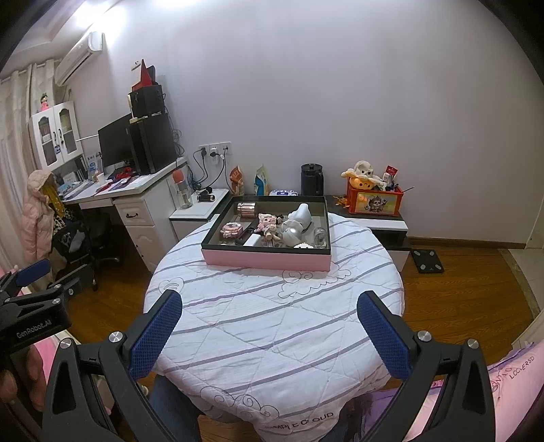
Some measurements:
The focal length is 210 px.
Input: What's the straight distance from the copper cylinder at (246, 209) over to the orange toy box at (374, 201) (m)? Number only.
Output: 0.844
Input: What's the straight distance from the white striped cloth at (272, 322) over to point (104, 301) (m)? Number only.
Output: 1.645
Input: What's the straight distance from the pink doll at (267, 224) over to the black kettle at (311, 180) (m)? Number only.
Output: 0.795
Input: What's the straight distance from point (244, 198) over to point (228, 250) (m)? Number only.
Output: 0.232
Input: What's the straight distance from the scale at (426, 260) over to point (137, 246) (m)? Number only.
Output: 2.157
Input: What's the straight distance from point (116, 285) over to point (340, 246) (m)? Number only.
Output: 1.757
